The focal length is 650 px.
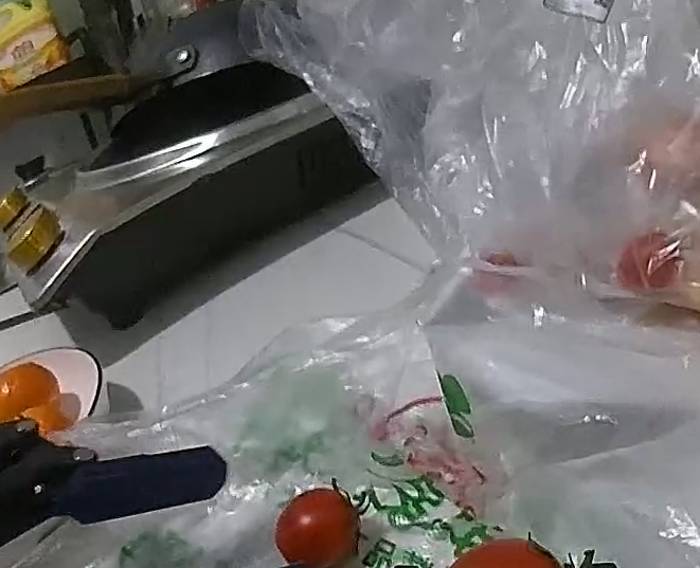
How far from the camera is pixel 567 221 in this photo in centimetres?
26.9

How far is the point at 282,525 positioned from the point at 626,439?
0.113m

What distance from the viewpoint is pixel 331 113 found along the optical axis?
0.444 meters

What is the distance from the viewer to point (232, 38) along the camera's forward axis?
0.552m

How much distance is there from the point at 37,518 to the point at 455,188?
0.229 metres

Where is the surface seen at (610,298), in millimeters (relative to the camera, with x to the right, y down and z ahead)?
(112, 4, 268)

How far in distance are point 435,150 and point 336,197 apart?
203 millimetres

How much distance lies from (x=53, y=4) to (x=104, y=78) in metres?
0.828

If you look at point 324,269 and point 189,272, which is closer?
point 324,269

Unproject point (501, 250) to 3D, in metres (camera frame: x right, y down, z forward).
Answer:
(0.068, -0.016, 0.292)

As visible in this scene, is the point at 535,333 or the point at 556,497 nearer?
the point at 556,497

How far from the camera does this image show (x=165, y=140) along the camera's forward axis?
46.6 cm

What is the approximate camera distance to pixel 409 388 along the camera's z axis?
0.219m

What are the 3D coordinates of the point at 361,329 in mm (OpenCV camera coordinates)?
(4, 17, 245)

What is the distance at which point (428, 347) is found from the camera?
0.715 ft

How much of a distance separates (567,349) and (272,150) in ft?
0.964

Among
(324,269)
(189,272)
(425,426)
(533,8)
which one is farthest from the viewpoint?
(189,272)

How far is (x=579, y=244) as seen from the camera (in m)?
0.270

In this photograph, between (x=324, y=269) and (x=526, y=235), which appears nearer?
(x=526, y=235)

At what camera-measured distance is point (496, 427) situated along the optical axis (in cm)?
18.3

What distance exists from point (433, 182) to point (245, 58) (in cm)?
29.8

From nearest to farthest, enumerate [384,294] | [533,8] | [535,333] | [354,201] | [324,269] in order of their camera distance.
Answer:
[535,333]
[533,8]
[384,294]
[324,269]
[354,201]

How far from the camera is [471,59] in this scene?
29.2cm
